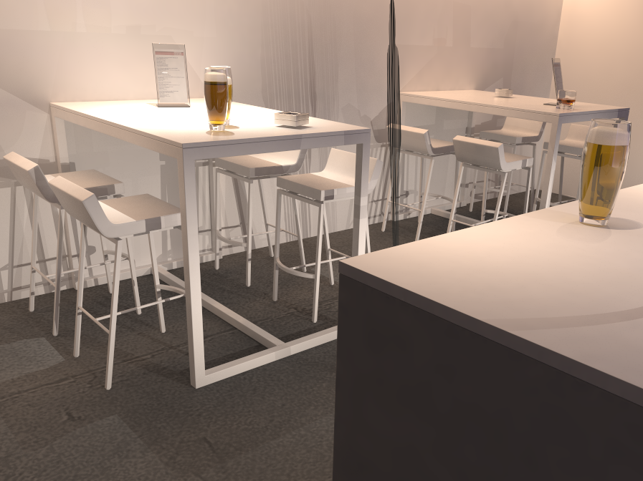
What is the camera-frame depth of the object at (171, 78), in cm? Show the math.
Edge pixels: (168, 43), (174, 106)
True size across the view ≈ 35.1 cm
Apparent size = √((174 - 168)² + (106 - 43)²) = 63 px
Focal length ≈ 640 px
Depth = focal length × true size / apparent size = 640 × 35.1 / 63 = 356.6 cm
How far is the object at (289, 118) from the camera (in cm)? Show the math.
Edge pixels: (274, 118), (308, 120)
True size across the view ≈ 16.3 cm
Apparent size = √((308 - 274)² + (120 - 118)²) = 34 px
Depth = focal length × true size / apparent size = 640 × 16.3 / 34 = 306.8 cm
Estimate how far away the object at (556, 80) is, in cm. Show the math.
Edge pixels: (552, 57), (557, 98)
True size across the view ≈ 30.2 cm
Apparent size = √((557 - 552)² + (98 - 57)²) = 41 px
Depth = focal length × true size / apparent size = 640 × 30.2 / 41 = 471.4 cm
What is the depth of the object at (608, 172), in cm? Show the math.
Edge pixels: (611, 119), (595, 224)
True size across the view ≈ 25.9 cm
Apparent size = √((611 - 595)² + (224 - 119)²) = 106 px
Depth = focal length × true size / apparent size = 640 × 25.9 / 106 = 156.4 cm
